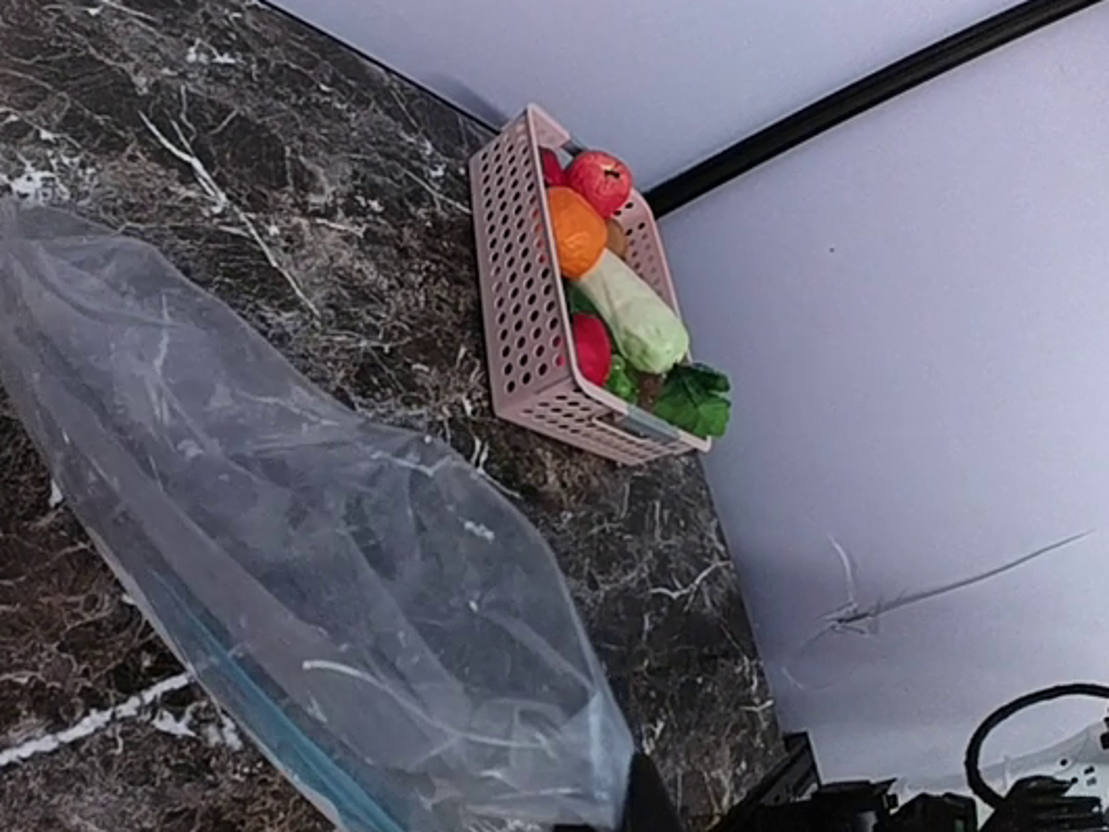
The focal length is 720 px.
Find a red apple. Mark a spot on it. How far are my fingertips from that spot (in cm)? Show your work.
Where the fingertips would meet: pixel (618, 784), depth ≈ 9.2 cm
Red apple: pixel (599, 174), depth ≈ 62.6 cm
Forward = object depth - fingertip depth = 62.6 - 9.2 = 53.4 cm
Right of the fingertips ≈ -0.4 cm
Down from the fingertips ≈ -26.3 cm
Distance = sqrt(forward^2 + right^2 + down^2) = sqrt(53.4^2 + (-0.4)^2 + (-26.3)^2) = 59.5 cm
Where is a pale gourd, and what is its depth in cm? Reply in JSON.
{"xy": [645, 324], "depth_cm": 60.4}
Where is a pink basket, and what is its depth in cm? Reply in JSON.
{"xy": [543, 393], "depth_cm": 49.8}
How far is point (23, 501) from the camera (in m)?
0.224
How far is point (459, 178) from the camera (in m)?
0.613
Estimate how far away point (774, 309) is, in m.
0.879
